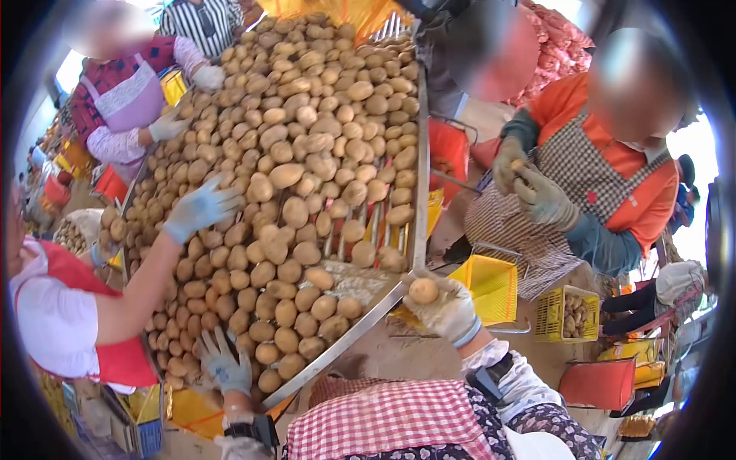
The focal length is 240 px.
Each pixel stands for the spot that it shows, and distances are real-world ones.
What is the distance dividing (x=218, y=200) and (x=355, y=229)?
0.316m

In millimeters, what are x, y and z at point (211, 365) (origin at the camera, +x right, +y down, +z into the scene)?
(-337, 286, 379)

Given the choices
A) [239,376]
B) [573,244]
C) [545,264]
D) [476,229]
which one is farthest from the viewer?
[476,229]

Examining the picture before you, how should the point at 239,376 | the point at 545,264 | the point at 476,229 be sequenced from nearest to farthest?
the point at 239,376 → the point at 545,264 → the point at 476,229

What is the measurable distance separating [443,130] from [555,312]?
1.248 metres

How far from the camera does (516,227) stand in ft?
1.952

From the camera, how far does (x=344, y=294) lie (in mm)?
511

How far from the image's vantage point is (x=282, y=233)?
1.604ft

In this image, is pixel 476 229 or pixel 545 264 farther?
pixel 476 229

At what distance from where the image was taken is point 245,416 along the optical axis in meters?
0.300

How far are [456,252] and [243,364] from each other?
1.101 metres

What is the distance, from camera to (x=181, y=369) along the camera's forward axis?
1.289 ft

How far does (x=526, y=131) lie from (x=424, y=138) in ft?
0.932

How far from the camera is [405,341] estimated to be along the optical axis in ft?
3.770

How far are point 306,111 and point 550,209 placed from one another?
0.583 m

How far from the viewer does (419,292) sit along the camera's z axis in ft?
1.245

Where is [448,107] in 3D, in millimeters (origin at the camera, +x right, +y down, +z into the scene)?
(354, -542, 843)

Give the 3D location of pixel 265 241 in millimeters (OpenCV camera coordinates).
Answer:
(-207, 11, 466)

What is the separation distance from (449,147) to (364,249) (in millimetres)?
755

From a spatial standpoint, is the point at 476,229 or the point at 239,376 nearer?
the point at 239,376

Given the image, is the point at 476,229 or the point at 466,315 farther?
the point at 476,229

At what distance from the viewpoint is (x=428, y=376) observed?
1.084 metres

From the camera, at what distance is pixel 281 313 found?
0.452 m
